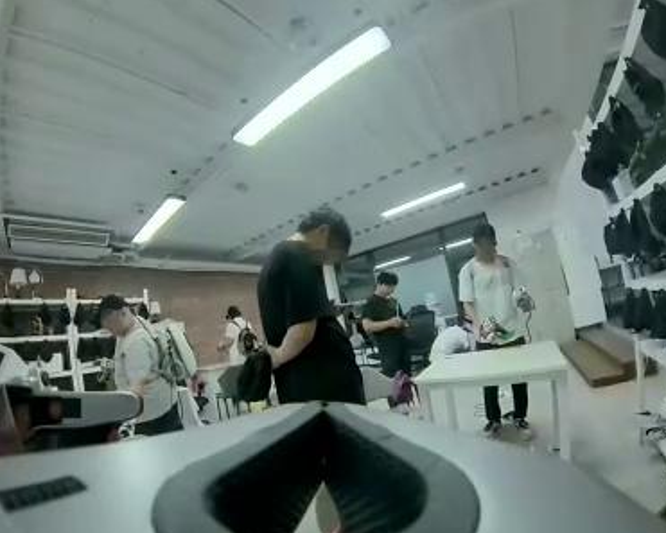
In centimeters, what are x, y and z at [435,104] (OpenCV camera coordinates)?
(95.7, -151.4, 224.5)

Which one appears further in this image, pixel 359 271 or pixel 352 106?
pixel 359 271

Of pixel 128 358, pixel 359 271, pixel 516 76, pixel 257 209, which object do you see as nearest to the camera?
pixel 128 358

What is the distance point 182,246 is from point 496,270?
466.6 centimetres

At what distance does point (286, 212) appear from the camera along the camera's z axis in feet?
13.350

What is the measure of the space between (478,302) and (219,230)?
380.2 cm

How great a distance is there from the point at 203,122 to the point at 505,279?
8.853ft

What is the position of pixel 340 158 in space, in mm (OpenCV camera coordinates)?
(82, -1213, 2935)

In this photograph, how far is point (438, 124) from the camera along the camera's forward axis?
8.323ft

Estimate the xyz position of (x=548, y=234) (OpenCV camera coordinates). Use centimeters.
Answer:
(336.9, -51.9, 359.4)

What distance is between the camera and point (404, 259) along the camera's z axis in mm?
5209

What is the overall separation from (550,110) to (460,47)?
66.52 inches

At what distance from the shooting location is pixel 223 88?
169.7 centimetres

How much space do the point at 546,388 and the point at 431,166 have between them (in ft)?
9.519

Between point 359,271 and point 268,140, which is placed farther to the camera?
point 359,271

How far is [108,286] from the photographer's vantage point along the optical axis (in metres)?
3.388

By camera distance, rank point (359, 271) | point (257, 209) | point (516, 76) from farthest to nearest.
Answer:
point (359, 271)
point (257, 209)
point (516, 76)

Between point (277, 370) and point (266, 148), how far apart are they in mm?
2205

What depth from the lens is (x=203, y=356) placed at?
170.08 inches

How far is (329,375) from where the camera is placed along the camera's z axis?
0.919 m

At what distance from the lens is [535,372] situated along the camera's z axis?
108.6 centimetres

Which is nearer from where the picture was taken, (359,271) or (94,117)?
(94,117)

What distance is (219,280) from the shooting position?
4952 millimetres
